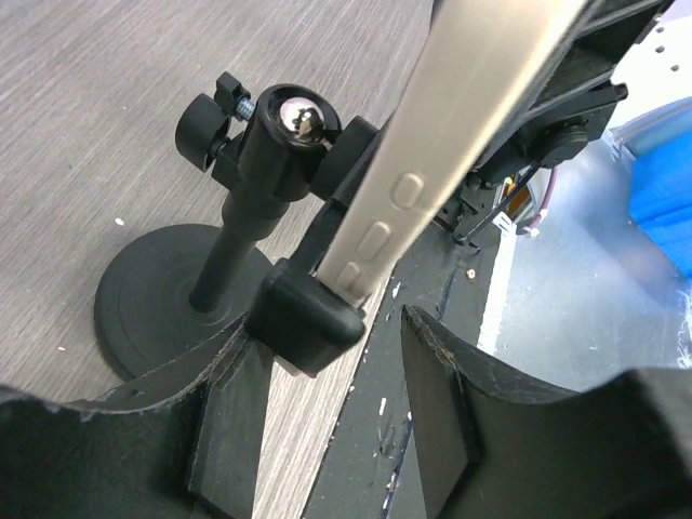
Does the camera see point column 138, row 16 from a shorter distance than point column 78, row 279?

No.

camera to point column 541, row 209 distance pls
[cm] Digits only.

49.7

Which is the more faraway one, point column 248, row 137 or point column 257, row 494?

point column 257, row 494

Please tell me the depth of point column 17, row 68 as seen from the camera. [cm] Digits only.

25.7

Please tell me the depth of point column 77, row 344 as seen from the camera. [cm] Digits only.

23.2

